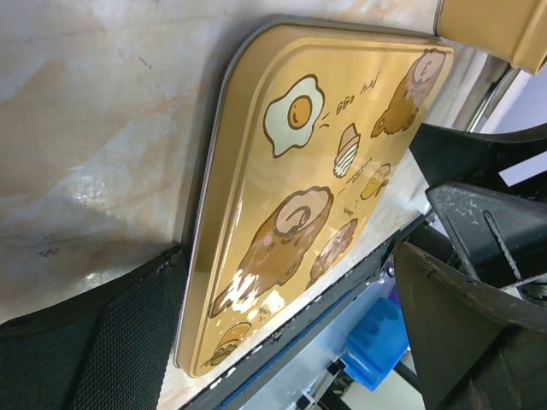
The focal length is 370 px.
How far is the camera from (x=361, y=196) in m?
0.244

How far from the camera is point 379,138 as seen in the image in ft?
0.668

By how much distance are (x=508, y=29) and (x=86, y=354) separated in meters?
0.207

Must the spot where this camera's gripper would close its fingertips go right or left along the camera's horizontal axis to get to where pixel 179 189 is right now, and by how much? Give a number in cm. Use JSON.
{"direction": "left", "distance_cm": 3.9}

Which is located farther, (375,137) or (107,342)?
(375,137)

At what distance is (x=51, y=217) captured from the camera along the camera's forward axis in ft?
0.323

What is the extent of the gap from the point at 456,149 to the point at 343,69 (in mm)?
178

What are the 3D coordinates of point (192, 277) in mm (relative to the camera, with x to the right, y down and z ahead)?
(-32, 29, 151)

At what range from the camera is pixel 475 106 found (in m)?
0.399

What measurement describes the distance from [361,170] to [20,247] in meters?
0.167

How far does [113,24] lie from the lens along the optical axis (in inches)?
3.16

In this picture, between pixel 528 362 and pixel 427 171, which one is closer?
pixel 528 362

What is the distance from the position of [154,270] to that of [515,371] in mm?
94

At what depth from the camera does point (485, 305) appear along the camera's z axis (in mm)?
85

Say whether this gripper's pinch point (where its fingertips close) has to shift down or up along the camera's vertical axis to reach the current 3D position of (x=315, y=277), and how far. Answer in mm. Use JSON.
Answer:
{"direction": "down", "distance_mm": 35}

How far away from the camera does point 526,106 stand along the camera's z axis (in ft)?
2.240

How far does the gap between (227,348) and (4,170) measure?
160mm

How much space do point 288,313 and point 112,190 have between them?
25.8 cm

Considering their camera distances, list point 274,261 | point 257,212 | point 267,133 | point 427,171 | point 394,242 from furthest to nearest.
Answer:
point 394,242
point 427,171
point 274,261
point 257,212
point 267,133

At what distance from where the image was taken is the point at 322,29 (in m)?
0.122

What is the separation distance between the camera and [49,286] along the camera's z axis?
0.111 m

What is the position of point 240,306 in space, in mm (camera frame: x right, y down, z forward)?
(-17, 52, 189)

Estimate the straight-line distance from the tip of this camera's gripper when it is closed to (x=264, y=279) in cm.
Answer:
5.1

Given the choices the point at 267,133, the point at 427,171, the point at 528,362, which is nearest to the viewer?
the point at 528,362

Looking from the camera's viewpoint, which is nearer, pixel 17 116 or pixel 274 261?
pixel 17 116

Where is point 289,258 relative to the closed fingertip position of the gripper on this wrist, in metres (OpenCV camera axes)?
(0.002, 0.010, 0.056)

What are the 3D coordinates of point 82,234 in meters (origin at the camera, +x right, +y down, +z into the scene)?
(-0.055, 0.009, 0.109)
